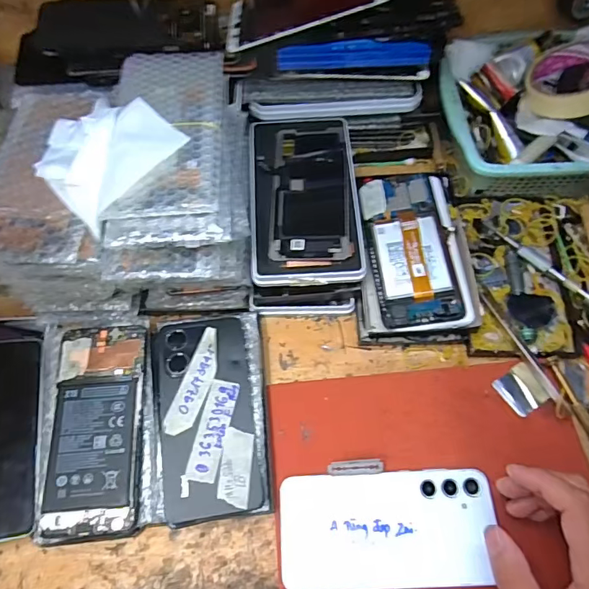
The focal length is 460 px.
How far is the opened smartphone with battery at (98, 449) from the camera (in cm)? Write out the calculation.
Opposite edges: (106, 326), (88, 540)
Actual span ≈ 17.3 cm
Span in pixels = √((106 - 88)² + (540 - 326)²) = 215 px
Distance from the camera = focal length × actual span / span in pixels = 460 × 17.3 / 215 = 37.0 cm
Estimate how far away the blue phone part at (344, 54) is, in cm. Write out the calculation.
Opposite edges: (275, 56), (432, 52)
Actual span ≈ 14.2 cm
Span in pixels = √((432 - 275)² + (56 - 52)²) = 157 px
Distance from the camera = focal length × actual span / span in pixels = 460 × 14.2 / 157 = 41.6 cm
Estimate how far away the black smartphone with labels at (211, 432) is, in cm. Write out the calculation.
Opposite edges: (202, 320), (217, 518)
Actual span ≈ 16.2 cm
Span in pixels = √((217 - 202)² + (518 - 320)²) = 199 px
Distance from the camera = focal length × actual span / span in pixels = 460 × 16.2 / 199 = 37.4 cm
